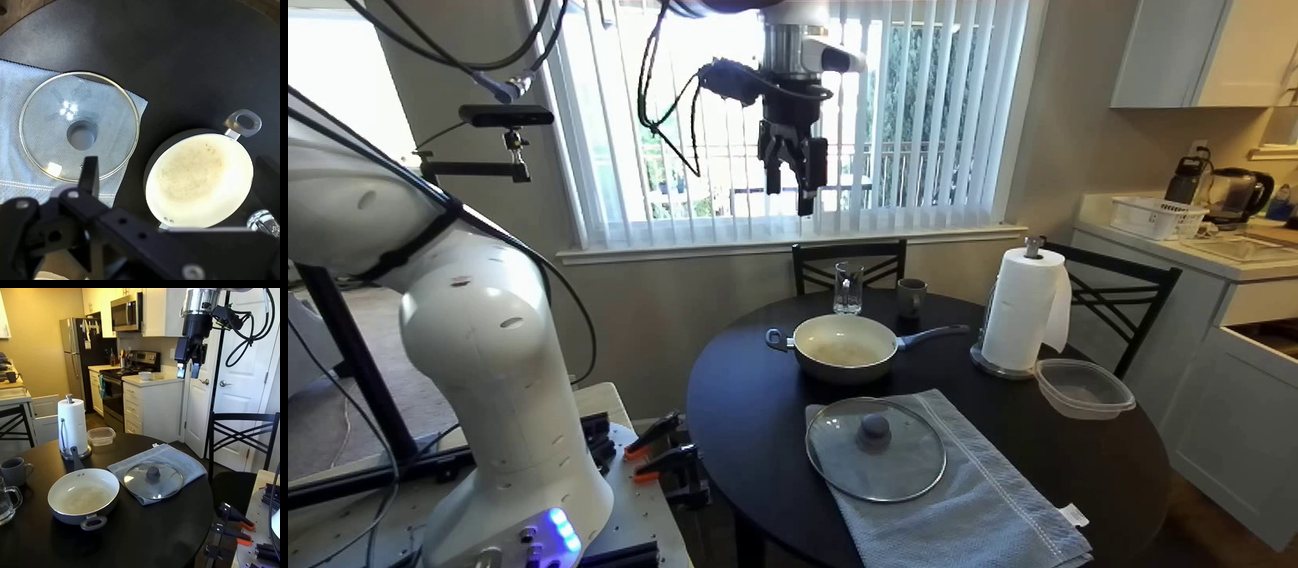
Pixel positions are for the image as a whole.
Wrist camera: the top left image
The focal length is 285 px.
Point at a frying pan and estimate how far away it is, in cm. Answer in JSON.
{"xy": [199, 180], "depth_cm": 75.0}
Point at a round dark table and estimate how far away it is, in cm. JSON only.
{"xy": [204, 58], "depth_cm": 62.9}
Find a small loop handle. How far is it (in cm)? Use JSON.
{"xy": [244, 122], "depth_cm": 67.3}
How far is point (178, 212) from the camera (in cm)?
74.7
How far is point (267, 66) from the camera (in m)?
0.658
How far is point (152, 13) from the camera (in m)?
0.580
